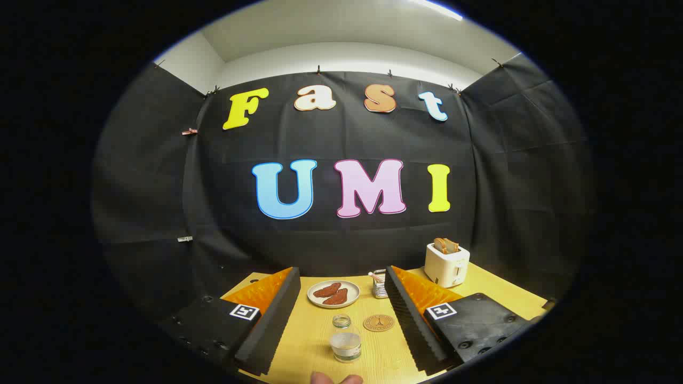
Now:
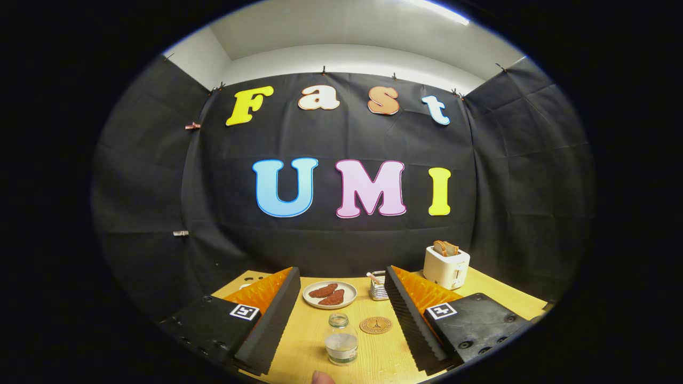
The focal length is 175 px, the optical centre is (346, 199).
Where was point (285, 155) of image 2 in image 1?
[284, 157]
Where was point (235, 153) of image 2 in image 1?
[233, 157]
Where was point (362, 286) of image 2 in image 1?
[365, 284]
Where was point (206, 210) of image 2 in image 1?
[209, 215]
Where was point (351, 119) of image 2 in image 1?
[348, 119]
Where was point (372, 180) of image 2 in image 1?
[371, 179]
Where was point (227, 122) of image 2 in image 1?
[224, 127]
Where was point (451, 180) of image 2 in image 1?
[450, 176]
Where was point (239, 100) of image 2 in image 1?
[234, 103]
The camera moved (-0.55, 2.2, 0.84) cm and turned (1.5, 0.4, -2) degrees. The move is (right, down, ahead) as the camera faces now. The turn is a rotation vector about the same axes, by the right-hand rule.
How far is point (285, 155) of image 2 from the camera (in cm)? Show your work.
Same point in image 1: (284, 157)
Lens distortion: too large to triangulate
Estimated depth: about 75.8 cm
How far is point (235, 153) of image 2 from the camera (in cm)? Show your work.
Same point in image 1: (233, 157)
Lens distortion: too large to triangulate
Estimated depth: about 72.7 cm
